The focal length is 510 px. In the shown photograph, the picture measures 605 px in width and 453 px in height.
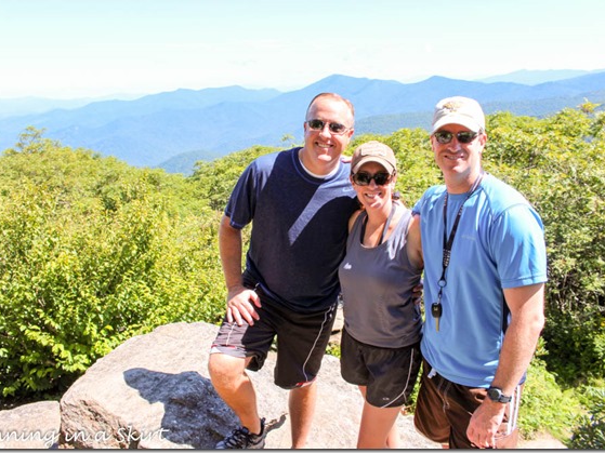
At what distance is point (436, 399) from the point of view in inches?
126

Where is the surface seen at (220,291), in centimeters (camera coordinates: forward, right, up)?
(1045, -170, -134)

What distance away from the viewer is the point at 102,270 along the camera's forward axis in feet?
26.7

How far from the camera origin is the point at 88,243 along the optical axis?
8341 mm

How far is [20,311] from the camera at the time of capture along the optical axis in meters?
7.70

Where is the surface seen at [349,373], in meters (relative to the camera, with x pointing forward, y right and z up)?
(3.60, 0.33, -1.05)

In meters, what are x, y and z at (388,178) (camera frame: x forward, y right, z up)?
(3.27, 0.55, 0.31)

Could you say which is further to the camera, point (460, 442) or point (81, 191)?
point (81, 191)

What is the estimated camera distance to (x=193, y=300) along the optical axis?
982 centimetres

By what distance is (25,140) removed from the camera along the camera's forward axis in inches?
2726

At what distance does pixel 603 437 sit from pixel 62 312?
280 inches

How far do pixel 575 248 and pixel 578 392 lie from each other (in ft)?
10.1

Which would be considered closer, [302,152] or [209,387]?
[302,152]

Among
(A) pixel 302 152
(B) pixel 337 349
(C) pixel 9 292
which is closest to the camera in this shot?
(A) pixel 302 152

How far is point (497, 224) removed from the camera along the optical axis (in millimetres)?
2633

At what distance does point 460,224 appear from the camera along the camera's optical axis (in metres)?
2.80

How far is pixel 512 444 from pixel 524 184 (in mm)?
11311

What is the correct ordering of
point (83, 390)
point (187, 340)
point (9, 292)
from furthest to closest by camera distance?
1. point (9, 292)
2. point (187, 340)
3. point (83, 390)

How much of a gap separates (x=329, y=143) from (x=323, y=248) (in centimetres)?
75

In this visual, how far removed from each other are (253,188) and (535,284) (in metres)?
2.04

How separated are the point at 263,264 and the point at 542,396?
6855mm

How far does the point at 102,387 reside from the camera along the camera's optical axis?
15.2ft
